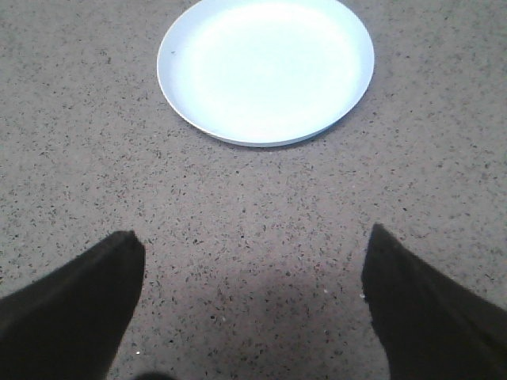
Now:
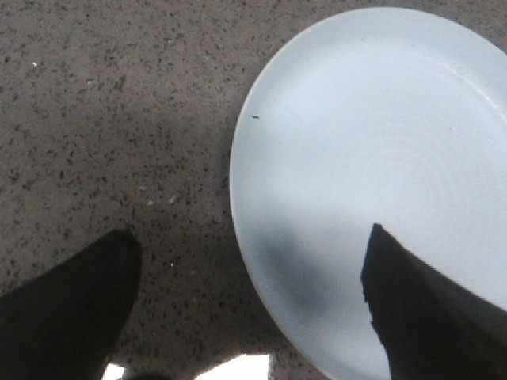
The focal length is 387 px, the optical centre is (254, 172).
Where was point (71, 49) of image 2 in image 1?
[82, 50]
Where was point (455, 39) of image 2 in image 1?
out of view
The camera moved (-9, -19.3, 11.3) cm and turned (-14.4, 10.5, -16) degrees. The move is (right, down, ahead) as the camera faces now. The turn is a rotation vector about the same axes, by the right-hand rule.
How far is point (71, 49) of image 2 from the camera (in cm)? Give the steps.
In image 1: (82, 50)
Lens distortion: small
Without the rotation = (82, 50) rotated by (14.4, -10.5, 16) degrees = (23, -158)
Parallax in y = -158 - 49 = -207 px
Pixels from centre = -158 - 172 = -330 px
Depth = (focal length * move down - pixels from centre * move ahead) / parallax = (387 * (-19.3) - (-330) * 11.3) / (-207) = (-7469.1 - (-3729)) / (-207) = -3740.1 / (-207) = 18.1 cm
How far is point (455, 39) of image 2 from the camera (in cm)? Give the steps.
In image 1: out of view, so can't triangulate
Depth ≈ 21.6 cm
